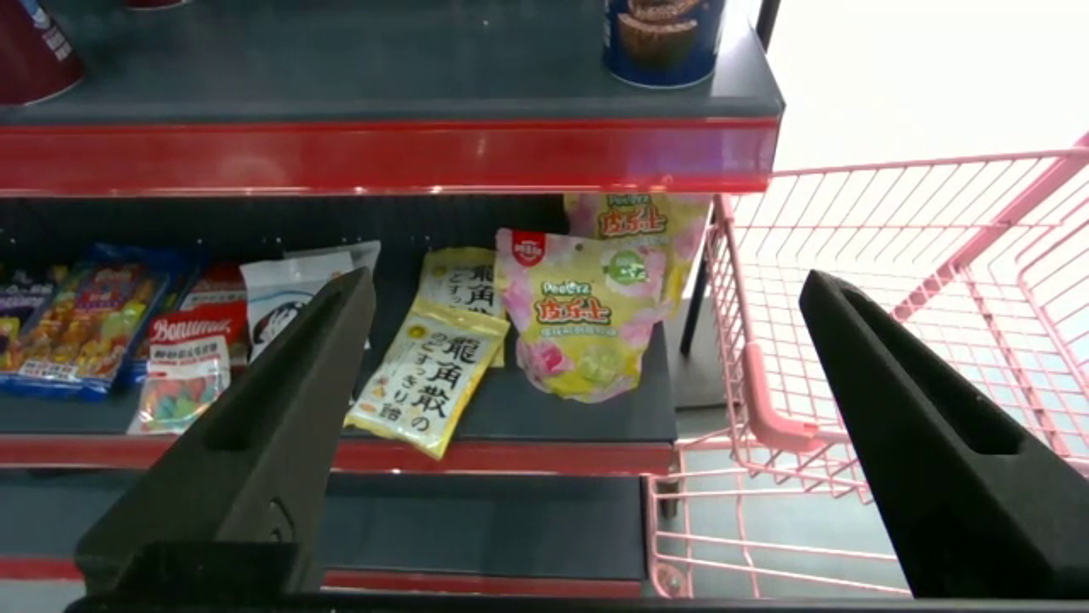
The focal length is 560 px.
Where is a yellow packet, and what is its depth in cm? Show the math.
Location: (417, 392)
Opposite edges: (393, 439), (460, 310)
Span in the image = sqrt((460 - 393)^2 + (439 - 310)^2) = 145 px
Physical span ≈ 18.2 cm
Depth = focal length * physical span / span in the image = 560 * 18.2 / 145 = 70.3 cm
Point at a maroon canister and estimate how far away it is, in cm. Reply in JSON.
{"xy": [39, 62], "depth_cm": 31.8}
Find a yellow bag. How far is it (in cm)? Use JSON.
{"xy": [659, 220], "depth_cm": 65.0}
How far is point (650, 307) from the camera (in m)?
0.556
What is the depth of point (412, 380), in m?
0.660
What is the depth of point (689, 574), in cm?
91.0
